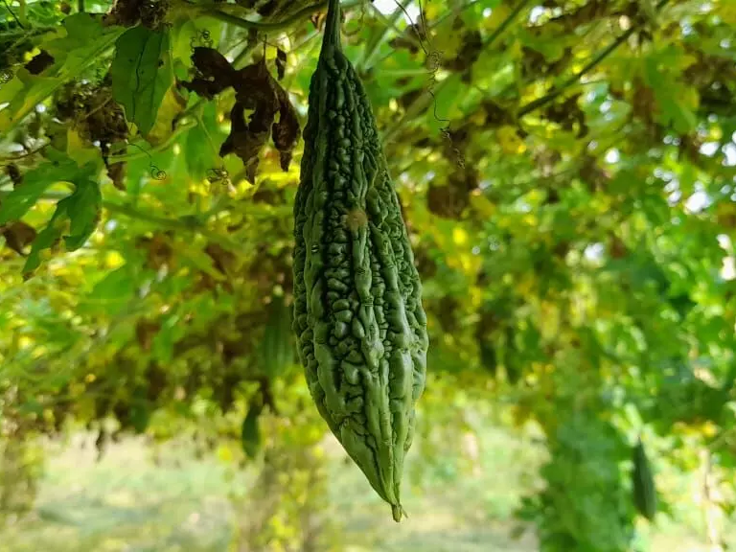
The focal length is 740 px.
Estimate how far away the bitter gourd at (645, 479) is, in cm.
158.2
